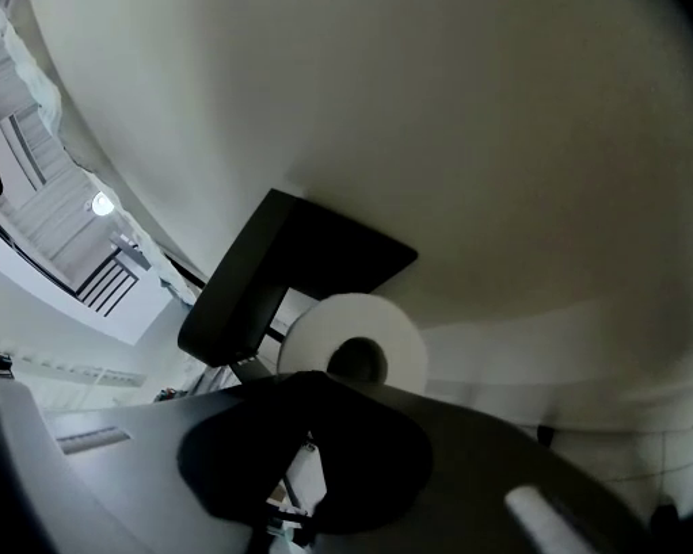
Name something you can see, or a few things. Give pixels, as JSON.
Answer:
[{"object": "white toilet paper roll", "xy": [389, 335]}]

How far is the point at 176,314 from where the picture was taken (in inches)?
84.24

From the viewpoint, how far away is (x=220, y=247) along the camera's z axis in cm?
25.7

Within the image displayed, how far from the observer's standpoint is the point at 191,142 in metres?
0.096

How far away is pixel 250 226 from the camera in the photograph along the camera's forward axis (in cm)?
9.2

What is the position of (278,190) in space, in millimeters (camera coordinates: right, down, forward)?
(-39, -52, 110)

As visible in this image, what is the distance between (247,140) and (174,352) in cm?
361.3

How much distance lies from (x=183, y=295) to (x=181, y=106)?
1168 millimetres

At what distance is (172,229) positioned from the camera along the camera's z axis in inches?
12.36

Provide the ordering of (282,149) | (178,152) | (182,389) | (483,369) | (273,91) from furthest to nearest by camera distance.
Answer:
(182,389) > (483,369) > (178,152) > (282,149) > (273,91)

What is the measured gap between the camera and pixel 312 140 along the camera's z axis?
0.075m

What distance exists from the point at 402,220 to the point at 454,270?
1.64 inches

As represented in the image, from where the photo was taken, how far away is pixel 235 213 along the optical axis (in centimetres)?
15.5

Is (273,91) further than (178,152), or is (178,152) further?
(178,152)

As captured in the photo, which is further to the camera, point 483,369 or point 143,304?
point 143,304

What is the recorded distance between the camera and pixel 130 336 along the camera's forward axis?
152.4 cm

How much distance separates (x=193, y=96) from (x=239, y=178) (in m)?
0.057

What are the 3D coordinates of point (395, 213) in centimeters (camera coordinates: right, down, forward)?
(2.3, -3.0, 9.4)
